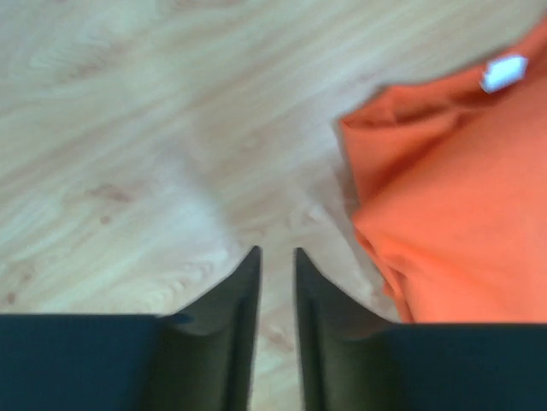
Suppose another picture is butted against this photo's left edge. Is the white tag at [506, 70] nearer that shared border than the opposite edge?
no
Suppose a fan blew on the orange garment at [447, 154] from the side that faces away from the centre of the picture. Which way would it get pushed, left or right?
left
